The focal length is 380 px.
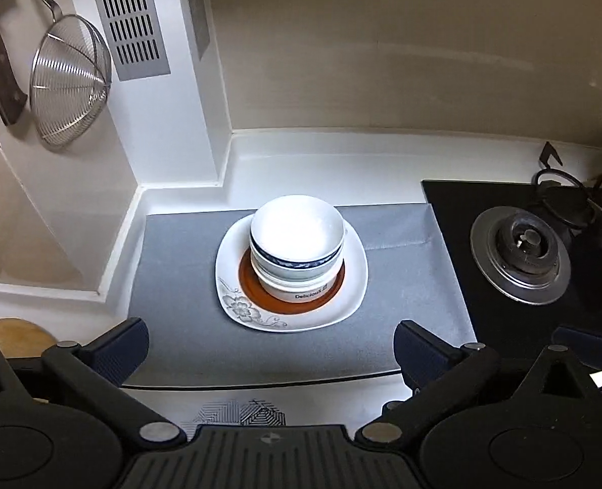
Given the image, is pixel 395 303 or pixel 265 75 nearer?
pixel 395 303

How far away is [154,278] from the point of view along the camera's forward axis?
54.0 cm

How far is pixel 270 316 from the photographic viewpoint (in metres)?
0.49

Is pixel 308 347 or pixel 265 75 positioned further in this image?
pixel 265 75

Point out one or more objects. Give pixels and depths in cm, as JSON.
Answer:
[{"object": "strainer", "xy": [68, 87], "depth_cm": 32.1}, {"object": "brown-rimmed plate", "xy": [326, 300], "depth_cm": 50.0}, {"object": "black gas hob", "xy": [521, 249], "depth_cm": 54.1}, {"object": "wooden board", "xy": [8, 338], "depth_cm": 45.8}, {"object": "grey mat", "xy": [175, 290], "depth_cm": 52.9}]

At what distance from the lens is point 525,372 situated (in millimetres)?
83

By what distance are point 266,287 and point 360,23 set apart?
43.0cm

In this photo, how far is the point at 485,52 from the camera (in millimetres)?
547

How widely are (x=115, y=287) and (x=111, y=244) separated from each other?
0.07m

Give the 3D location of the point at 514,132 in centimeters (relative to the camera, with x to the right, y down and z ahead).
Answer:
(44.9, -22.8, 67.8)

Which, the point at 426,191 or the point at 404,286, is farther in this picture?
the point at 426,191

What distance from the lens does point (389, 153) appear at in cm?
71.6

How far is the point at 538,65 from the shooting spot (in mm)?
553

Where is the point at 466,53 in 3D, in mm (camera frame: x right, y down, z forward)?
(292, -325, 554)

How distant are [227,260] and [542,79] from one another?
0.67 metres

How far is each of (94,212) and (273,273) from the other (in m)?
0.26

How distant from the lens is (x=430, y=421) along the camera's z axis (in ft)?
0.23

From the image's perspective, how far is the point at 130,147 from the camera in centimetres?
53.9
